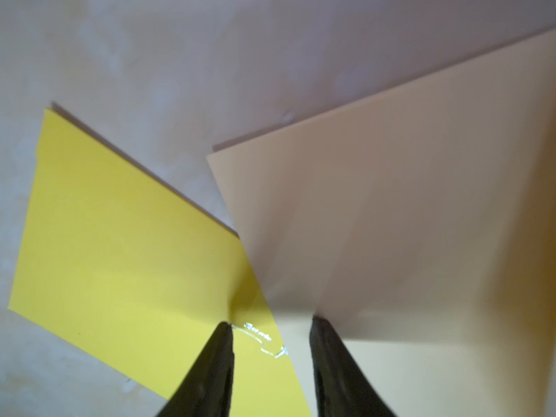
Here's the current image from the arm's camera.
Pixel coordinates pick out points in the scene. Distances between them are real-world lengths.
the spot at pixel x=60, y=229 to the spot at pixel x=96, y=64 straight line = 0.067 m
Euclidean distance the spot at pixel x=285, y=60 to the spot at pixel x=215, y=272 = 0.076 m
camera depth of the spot at pixel x=285, y=60 = 0.064 m
the spot at pixel x=96, y=64 observed depth = 0.069 m
Euclidean the spot at pixel x=529, y=118–the spot at pixel x=128, y=335 = 0.173 m
